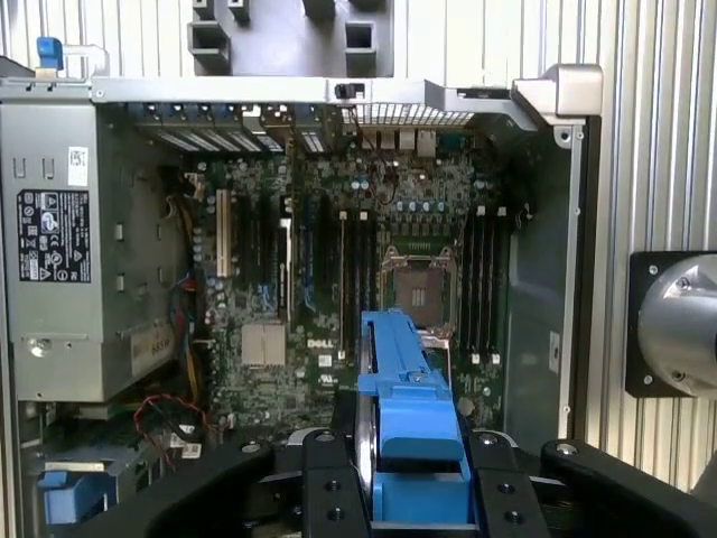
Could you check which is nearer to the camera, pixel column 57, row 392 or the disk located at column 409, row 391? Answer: The disk located at column 409, row 391.
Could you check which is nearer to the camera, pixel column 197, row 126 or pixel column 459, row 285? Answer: Pixel column 197, row 126.
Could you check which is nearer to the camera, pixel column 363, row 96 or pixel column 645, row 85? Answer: Pixel column 363, row 96.
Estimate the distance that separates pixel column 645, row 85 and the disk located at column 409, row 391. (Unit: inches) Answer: 19.6 inches.
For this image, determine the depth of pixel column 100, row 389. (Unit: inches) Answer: 12.5 inches.
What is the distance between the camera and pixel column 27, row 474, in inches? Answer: 13.1 inches.
